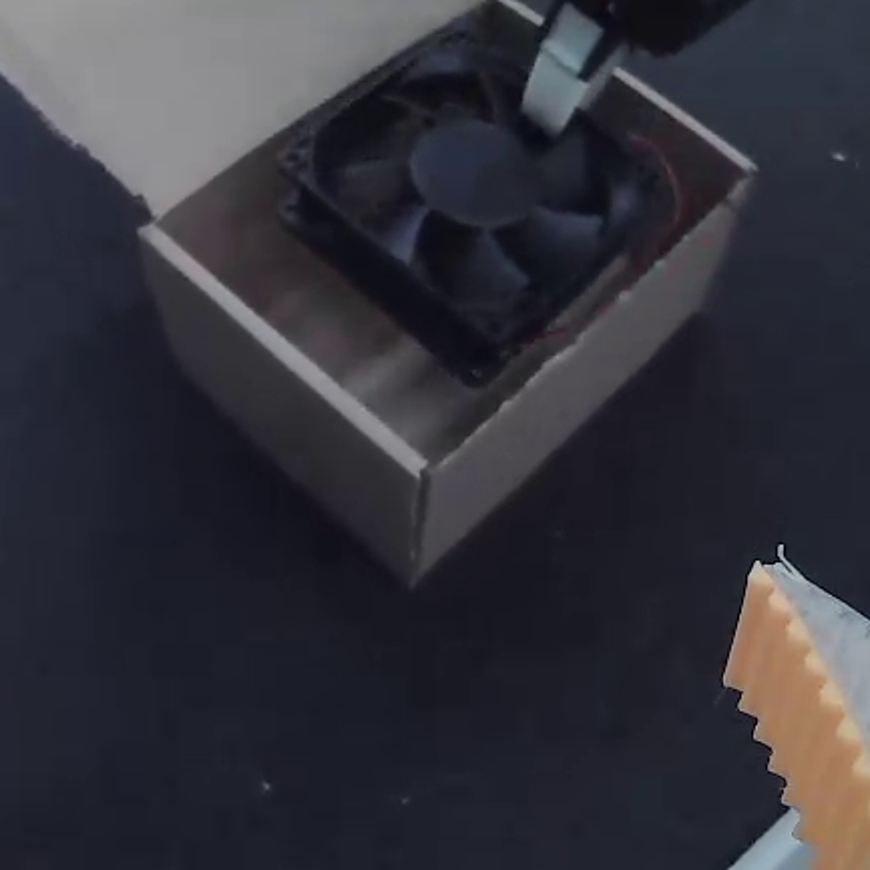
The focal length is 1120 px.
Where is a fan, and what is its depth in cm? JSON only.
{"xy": [499, 218], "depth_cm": 33.5}
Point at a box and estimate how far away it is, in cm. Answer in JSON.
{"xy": [181, 35], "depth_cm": 36.6}
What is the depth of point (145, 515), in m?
0.399
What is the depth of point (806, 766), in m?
0.105
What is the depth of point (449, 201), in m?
0.337
